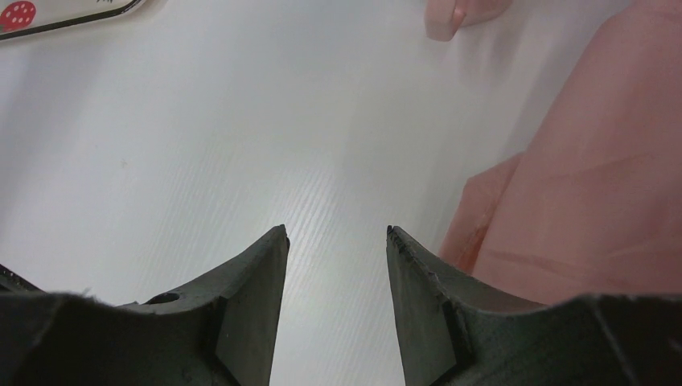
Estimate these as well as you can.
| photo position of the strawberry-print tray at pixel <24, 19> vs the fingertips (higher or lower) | higher |
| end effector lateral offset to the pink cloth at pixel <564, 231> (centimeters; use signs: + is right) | 12 |
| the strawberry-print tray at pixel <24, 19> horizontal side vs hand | left |
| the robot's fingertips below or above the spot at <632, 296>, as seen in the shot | above |
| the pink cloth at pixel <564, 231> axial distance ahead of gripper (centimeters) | 2 |
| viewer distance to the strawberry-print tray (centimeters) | 37 |
